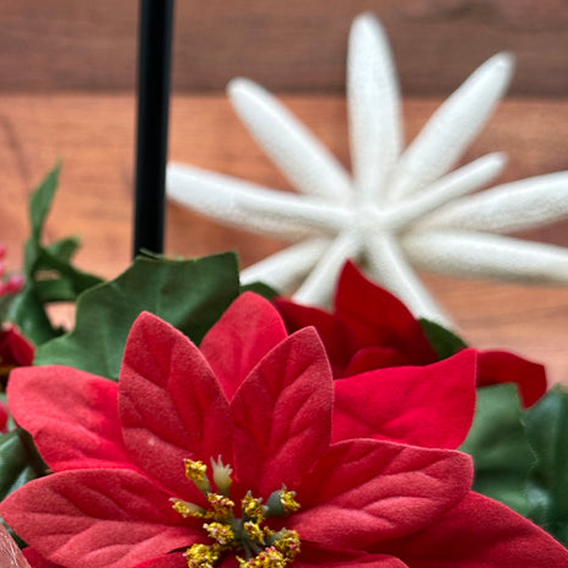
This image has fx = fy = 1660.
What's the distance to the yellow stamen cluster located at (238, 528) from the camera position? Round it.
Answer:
around 14 in
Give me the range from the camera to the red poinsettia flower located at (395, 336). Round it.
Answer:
around 15 in
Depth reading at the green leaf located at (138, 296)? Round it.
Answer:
around 15 in
